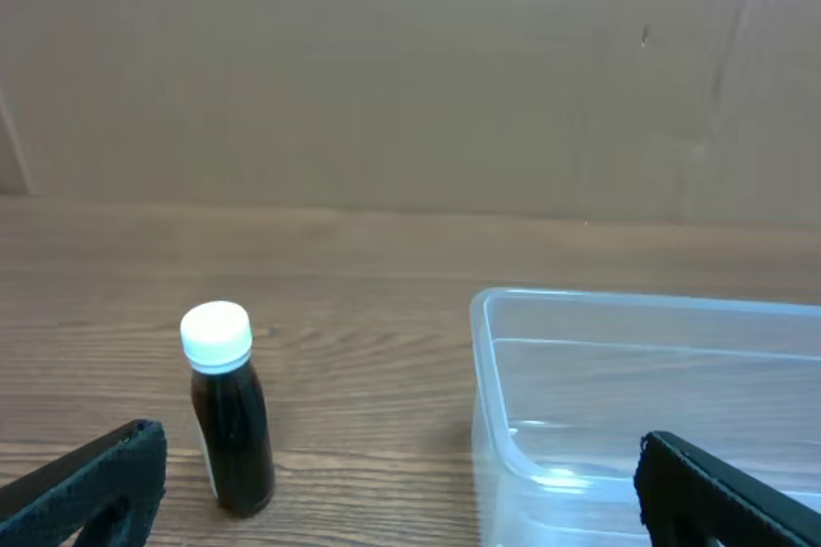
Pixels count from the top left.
If a grasp were aimed at the exact centre of this view, on which side of the gripper would the dark bottle seen at <218, 335> be, left or right? -> left
Coming at the dark bottle seen at <218, 335> from the side nearest the gripper: is that from the left or right in the image? -> right
